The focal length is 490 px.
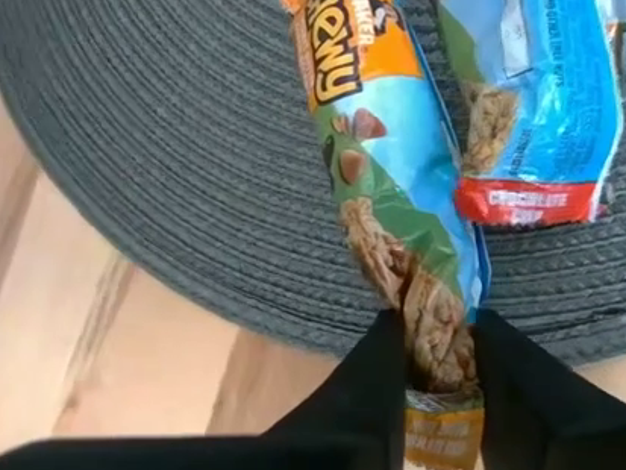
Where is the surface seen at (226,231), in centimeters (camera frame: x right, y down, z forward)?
(-2.5, -0.1, 14.9)

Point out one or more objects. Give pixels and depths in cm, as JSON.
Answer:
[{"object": "light blue bar", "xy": [538, 84], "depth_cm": 9.5}, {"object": "crimped seal", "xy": [443, 435], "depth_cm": 9.2}]

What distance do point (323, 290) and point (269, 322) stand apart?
0.018 meters

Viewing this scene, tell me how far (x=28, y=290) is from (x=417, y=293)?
0.457ft

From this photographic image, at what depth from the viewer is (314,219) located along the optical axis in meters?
0.139

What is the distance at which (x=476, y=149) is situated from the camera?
0.100m

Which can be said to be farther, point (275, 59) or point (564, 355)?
point (275, 59)

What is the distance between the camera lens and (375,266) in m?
0.102

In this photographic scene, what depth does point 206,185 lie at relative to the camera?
0.154m

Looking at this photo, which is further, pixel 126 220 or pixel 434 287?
pixel 126 220

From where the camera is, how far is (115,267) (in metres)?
0.164

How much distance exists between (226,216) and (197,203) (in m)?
0.011

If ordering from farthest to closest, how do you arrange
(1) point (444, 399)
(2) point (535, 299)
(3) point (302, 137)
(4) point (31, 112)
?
1. (4) point (31, 112)
2. (3) point (302, 137)
3. (2) point (535, 299)
4. (1) point (444, 399)

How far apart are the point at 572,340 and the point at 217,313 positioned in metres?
0.096

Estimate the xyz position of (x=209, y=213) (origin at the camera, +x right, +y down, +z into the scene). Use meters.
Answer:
(-0.030, -0.006, 0.152)

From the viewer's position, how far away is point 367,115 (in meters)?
0.106

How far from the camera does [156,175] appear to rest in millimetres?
161

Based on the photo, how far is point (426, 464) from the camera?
0.095 meters
